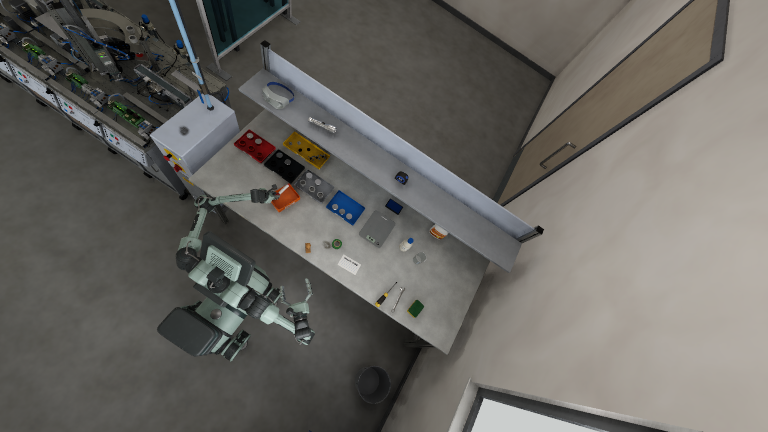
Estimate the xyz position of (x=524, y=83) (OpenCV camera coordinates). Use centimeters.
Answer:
(183.8, -173.3, 426.0)

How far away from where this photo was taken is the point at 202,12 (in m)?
2.61

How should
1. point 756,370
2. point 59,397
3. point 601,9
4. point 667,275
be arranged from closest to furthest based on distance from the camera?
point 756,370 < point 667,275 < point 59,397 < point 601,9

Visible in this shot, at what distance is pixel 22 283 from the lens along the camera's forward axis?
7.340 ft

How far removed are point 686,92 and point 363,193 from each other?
177.1 cm

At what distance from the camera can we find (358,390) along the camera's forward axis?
7.421 feet

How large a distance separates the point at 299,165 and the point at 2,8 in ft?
6.84

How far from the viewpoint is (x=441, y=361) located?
2174mm

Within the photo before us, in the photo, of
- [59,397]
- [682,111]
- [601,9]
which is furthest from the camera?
[601,9]

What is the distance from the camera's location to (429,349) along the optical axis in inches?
98.21

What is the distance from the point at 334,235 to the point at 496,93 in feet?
10.20

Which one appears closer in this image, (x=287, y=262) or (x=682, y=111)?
(x=682, y=111)

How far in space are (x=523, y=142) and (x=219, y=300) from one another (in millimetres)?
3494

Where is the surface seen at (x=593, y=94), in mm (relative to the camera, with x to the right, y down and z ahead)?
(1693, -982, 2631)

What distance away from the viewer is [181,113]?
1.98 m

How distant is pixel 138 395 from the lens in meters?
2.17

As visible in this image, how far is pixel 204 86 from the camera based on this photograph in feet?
6.09

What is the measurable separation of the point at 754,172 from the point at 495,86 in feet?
11.36

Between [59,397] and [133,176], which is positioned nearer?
[59,397]

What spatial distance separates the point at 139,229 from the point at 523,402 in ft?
9.28

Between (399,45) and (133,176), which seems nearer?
(133,176)

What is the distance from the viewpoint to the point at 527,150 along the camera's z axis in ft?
11.06

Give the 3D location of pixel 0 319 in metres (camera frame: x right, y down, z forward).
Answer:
(-2.522, 0.681, 2.142)
